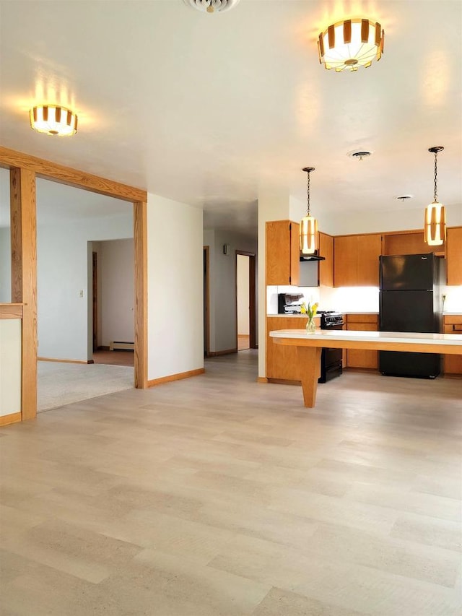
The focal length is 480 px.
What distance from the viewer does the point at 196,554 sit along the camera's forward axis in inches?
83.7

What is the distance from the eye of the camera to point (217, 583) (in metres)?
1.91

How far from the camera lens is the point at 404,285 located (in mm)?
7023

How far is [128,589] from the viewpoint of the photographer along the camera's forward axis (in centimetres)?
187

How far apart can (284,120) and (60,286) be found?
20.8 ft

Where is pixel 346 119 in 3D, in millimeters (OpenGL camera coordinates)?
(872, 1418, -3625)

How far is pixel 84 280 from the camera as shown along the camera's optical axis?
336 inches

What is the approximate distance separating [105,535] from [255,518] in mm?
746

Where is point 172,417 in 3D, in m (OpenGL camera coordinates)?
(-0.56, -1.04, -4.59)

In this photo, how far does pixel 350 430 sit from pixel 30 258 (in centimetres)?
333

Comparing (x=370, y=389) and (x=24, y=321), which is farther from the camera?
(x=370, y=389)

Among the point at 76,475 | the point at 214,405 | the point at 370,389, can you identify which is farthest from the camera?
the point at 370,389

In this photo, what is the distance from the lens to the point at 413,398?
5477 millimetres

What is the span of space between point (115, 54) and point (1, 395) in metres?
3.14

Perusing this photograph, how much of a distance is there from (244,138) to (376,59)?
156 centimetres

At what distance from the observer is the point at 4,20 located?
2.36 m

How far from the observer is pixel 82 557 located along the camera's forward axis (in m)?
2.10

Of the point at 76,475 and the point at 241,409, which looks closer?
the point at 76,475

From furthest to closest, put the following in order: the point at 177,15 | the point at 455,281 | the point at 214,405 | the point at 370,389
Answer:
the point at 455,281, the point at 370,389, the point at 214,405, the point at 177,15

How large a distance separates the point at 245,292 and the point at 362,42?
11570 millimetres

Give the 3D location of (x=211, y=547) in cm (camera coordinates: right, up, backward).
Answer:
(-9, -109, -218)

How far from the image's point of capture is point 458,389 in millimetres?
6020
